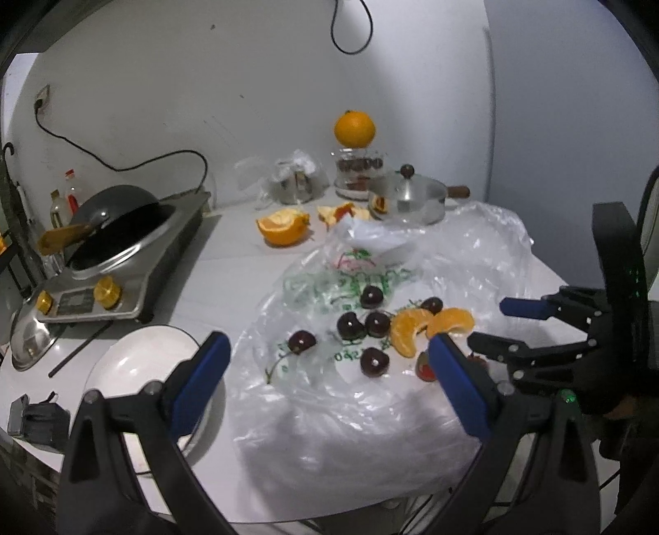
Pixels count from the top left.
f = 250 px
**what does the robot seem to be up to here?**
it looks like it's handling or sorting pieces of fruit on a table.

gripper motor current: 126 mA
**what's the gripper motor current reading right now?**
126 mA

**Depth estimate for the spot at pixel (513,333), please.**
The z-distance from the camera to the spot at pixel (513,333) is 9.0in.

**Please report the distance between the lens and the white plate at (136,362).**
The depth of the white plate at (136,362) is 8.9in.

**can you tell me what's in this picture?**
a white table holds a clear plastic bag with dark cherries and orange segments on it, along with a plate, a pan on a portable cooker and a lidded pot, with black and blue grippers reaching in.

